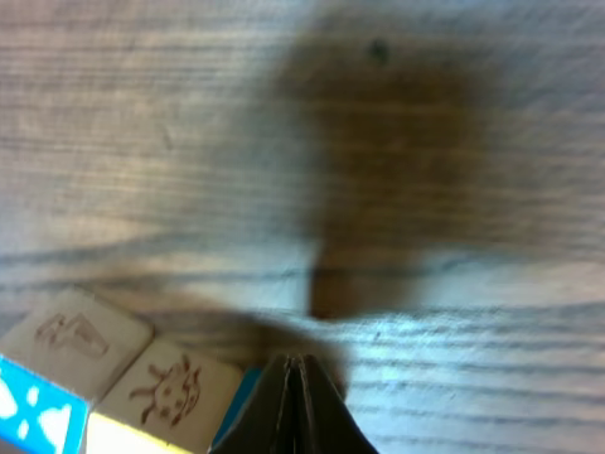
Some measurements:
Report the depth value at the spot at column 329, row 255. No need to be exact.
10 cm
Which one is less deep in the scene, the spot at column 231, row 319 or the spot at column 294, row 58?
the spot at column 294, row 58
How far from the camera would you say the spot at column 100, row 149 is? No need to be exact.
10 cm
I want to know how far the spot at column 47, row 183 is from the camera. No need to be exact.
11 cm
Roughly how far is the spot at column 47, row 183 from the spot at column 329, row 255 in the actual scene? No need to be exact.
8 cm
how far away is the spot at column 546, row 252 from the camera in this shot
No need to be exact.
9 cm
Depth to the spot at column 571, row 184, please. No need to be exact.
8 cm
